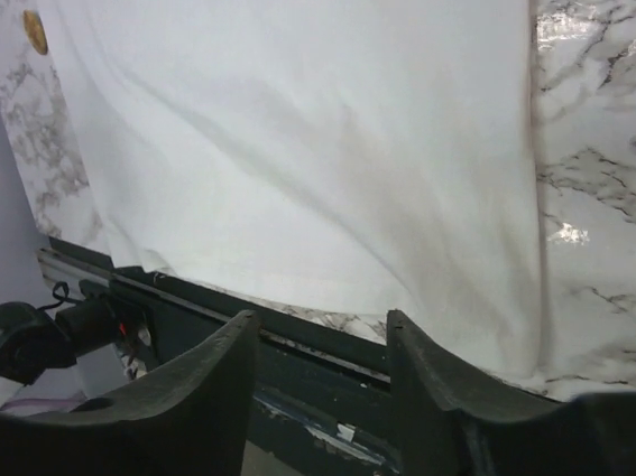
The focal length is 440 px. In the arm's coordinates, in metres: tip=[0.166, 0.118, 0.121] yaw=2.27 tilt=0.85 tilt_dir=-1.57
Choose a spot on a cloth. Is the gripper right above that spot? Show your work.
Cloth: at (318, 149)
Spot straight below the gripper: (467, 240)
Error right in the image ≈ -0.101 m
Error up in the image ≈ 0.040 m
Image right, in the arm's axes = (cos(yaw), sin(yaw)) = (cos(2.27), sin(2.27)) = (-0.644, 0.765)
Image up, in the arm's axes = (-sin(yaw), cos(yaw)) = (-0.765, -0.644)
Move = error right × image right + error up × image up = -0.101 × (-0.644, 0.765) + 0.040 × (-0.765, -0.644) = (0.034, -0.103) m
Goal = tip + move = (0.166, 0.118) + (0.034, -0.103) = (0.200, 0.015) m
Length of the move = √(0.034² + (-0.103)²) = 0.108 m
Lined up (within 0.02 m)? 0.108 ≥ 0.02, so no
